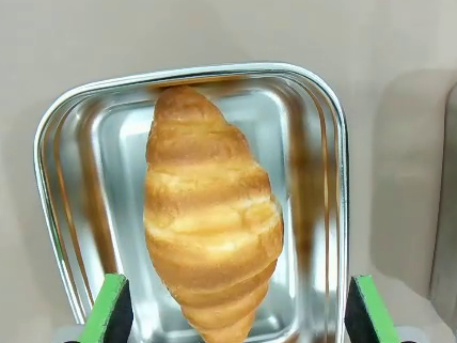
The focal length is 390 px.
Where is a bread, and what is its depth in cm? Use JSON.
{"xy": [213, 219], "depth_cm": 16.7}
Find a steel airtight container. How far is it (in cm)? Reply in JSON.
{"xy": [59, 177], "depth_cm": 15.5}
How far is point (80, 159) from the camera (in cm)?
17.9
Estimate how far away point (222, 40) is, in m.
0.192
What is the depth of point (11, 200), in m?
0.199
